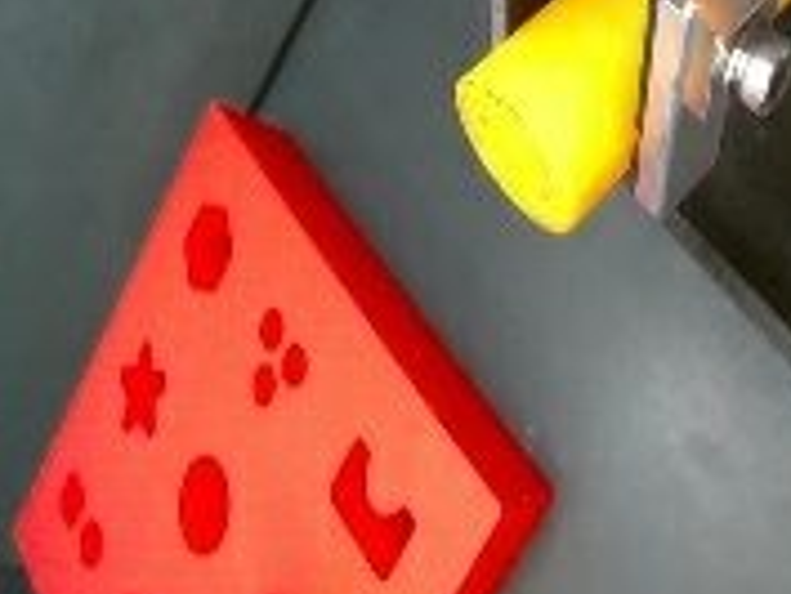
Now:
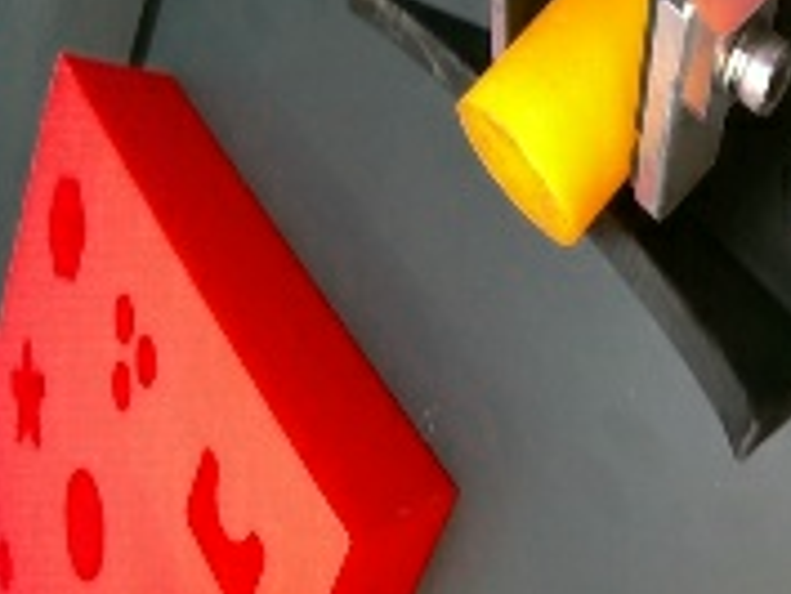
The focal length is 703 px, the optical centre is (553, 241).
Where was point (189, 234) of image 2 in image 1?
[340, 266]
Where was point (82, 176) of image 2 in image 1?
[230, 203]
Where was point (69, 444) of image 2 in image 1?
[192, 434]
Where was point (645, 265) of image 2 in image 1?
[773, 315]
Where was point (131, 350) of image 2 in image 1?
[278, 356]
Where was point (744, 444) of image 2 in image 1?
out of view
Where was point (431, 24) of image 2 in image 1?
hidden
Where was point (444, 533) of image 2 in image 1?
[539, 526]
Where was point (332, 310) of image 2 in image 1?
[443, 343]
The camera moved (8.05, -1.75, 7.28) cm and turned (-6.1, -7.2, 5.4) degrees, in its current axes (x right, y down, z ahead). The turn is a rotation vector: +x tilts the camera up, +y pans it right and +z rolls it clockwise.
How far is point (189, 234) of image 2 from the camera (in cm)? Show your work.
Match in image 1: (340, 266)
Lens distortion: small
Without the rotation = (340, 266) rotated by (6.1, 7.2, -5.4) degrees = (433, 207)
Parallax in x = 433 - 189 = 244 px
Pixels from centre = 433 - 553 = -120 px
Depth = (focal length * move right - pixels from centre * move ahead) / parallax = (703 * 8.05 - (-120) * 7.28) / 244 = (5659.15 - (-873.6)) / 244 = 6532.75 / 244 = 26.8 cm
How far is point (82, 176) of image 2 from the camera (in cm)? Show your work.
Match in image 1: (230, 203)
Lens distortion: small, but non-square pixels can throw off triangulation
Depth by eye ~ 29.3 cm
